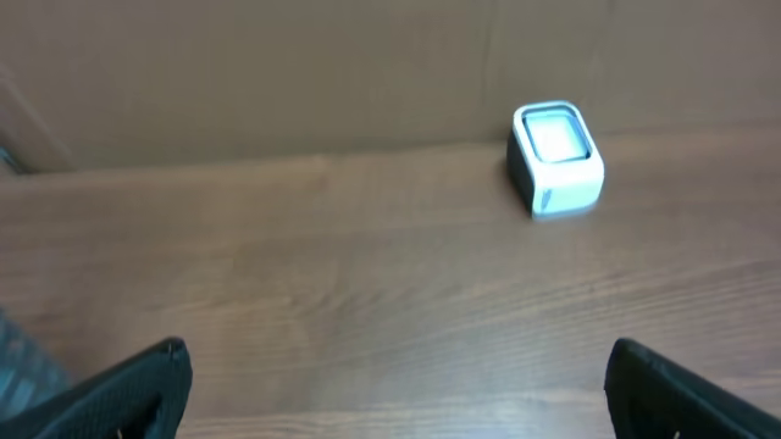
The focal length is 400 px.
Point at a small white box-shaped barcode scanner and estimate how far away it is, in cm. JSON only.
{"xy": [554, 159], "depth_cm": 47.5}
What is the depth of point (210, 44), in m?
0.504
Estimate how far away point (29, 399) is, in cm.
28.0
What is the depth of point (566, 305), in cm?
41.4
